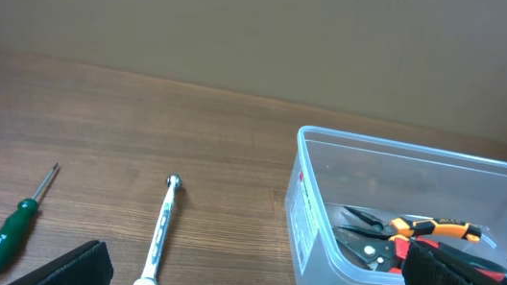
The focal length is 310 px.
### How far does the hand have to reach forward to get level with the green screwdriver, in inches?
4.4 inches

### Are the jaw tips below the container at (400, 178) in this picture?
yes

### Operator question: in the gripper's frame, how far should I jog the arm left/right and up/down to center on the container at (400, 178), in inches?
right by 6.6 inches / down by 5.0 inches

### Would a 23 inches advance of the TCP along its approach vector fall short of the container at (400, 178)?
no

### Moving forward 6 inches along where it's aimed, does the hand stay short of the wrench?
no

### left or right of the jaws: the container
right

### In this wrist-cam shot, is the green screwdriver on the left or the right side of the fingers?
left

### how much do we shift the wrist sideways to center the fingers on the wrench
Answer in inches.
left by 3.5 inches

